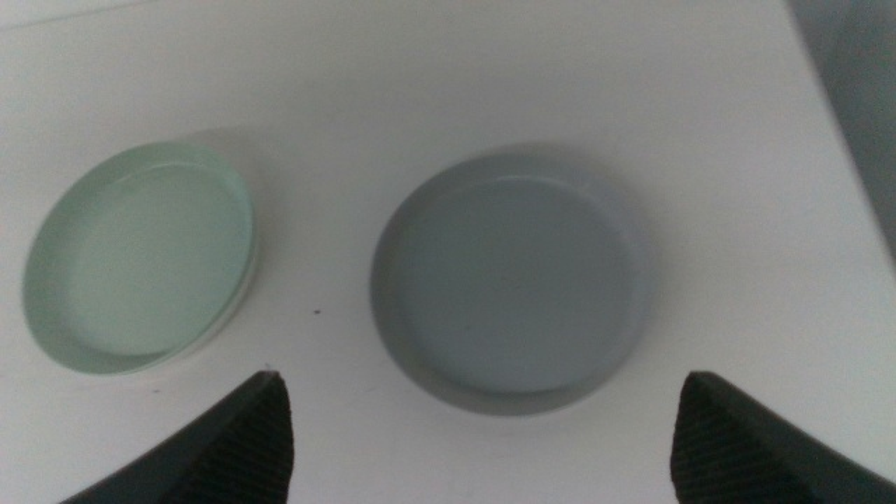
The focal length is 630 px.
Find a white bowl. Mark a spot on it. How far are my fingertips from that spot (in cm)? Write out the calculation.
Where the fingertips would meet: pixel (483, 419), depth: about 11.9 cm
White bowl: pixel (234, 294), depth: about 44.7 cm
Forward = object depth - fingertip depth = 44.7 - 11.9 = 32.8 cm
Right of the fingertips: about -15.7 cm
Down from the fingertips: about -0.1 cm
Distance = sqrt(forward^2 + right^2 + down^2) = sqrt(32.8^2 + (-15.7)^2 + (-0.1)^2) = 36.4 cm
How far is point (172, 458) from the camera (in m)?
0.084
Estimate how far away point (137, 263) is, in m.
0.487
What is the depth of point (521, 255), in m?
0.435
